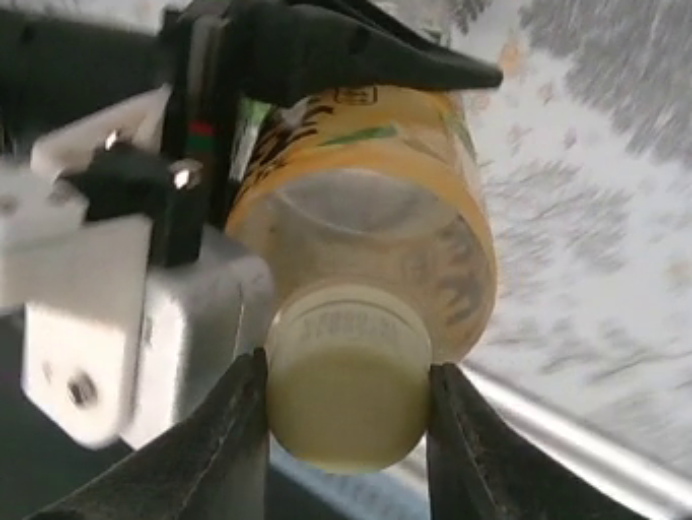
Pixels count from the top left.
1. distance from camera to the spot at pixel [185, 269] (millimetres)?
145 mm from the camera.
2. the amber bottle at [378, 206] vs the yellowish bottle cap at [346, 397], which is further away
I'd go with the amber bottle.
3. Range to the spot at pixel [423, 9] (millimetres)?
The camera is 446 mm from the spot at pixel [423, 9].
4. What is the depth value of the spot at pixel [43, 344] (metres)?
Looks like 0.161 m.
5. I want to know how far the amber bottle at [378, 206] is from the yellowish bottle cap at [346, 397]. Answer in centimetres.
My estimate is 5.4 cm.
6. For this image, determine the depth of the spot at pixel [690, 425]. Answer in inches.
Estimated at 15.9 in.
